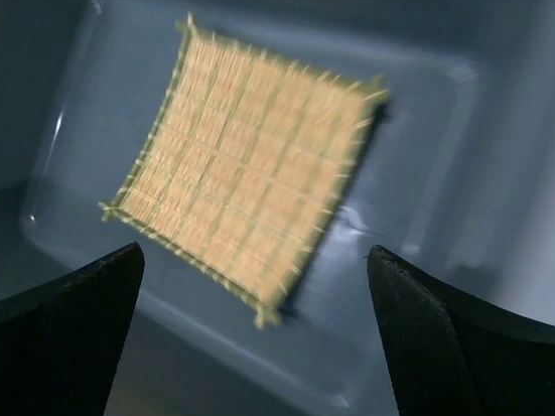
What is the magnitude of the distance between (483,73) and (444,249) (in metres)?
0.132

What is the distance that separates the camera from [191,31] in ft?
1.273

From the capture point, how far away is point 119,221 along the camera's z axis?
0.425m

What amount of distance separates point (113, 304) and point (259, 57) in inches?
11.73

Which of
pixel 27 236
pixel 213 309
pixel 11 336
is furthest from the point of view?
pixel 27 236

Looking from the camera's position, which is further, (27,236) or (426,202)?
(27,236)

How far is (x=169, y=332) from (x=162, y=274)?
0.059 meters

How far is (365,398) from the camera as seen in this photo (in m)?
0.314

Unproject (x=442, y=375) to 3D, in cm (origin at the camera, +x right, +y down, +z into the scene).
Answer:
(3.6, 3.6, 8.6)

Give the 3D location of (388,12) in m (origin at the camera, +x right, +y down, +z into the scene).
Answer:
(0.082, -0.144, 0.288)

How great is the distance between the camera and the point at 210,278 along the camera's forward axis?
0.381 meters

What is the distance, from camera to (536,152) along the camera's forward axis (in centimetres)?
16.9

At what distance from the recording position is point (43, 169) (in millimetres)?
478

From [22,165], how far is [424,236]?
1.494ft

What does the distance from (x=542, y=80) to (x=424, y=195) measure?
0.148 m

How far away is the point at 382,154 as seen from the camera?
325 millimetres

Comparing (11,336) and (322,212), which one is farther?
(322,212)

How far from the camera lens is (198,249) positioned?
1.241ft

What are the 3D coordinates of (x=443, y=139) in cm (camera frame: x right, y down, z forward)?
(12.8, -5.3, 30.6)

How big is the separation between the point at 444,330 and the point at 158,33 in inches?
16.97

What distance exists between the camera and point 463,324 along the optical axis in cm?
7.8

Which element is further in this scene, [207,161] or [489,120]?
[207,161]

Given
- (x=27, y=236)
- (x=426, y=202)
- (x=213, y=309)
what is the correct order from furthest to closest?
(x=27, y=236), (x=213, y=309), (x=426, y=202)
